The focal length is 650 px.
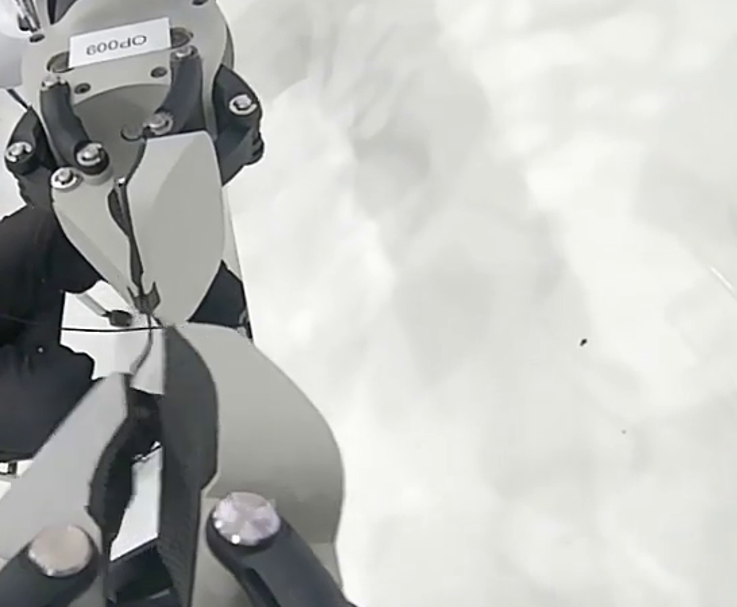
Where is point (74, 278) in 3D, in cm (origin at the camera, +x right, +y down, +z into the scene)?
(-41.7, -2.8, 87.7)

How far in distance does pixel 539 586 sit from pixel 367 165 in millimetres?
196

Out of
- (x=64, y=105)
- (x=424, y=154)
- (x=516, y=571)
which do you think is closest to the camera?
(x=64, y=105)

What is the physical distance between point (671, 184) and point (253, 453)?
0.195 metres

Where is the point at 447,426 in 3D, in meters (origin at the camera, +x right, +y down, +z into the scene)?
(0.029, 0.052, 0.274)

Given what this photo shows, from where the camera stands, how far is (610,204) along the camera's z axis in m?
0.251

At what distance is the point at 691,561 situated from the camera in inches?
8.32

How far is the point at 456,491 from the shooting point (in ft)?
0.868

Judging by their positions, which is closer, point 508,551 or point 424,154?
point 508,551

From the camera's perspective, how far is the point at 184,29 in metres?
0.213

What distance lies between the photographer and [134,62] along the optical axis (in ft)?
0.652

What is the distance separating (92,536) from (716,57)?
9.42 inches

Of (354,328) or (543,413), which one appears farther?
(354,328)

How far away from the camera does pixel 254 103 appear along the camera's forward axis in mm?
206

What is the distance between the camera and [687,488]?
217mm

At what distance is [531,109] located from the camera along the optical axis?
0.280 meters

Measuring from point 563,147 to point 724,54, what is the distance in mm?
54

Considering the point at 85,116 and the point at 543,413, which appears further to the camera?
the point at 543,413

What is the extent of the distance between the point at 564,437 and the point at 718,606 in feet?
0.204

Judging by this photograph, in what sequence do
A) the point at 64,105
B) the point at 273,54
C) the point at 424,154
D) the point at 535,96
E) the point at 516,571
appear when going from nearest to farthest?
1. the point at 64,105
2. the point at 516,571
3. the point at 535,96
4. the point at 424,154
5. the point at 273,54

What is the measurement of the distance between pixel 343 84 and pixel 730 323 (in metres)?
0.214

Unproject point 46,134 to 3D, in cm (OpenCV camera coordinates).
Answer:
(-10.2, -5.4, 19.4)

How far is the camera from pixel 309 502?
0.089 metres
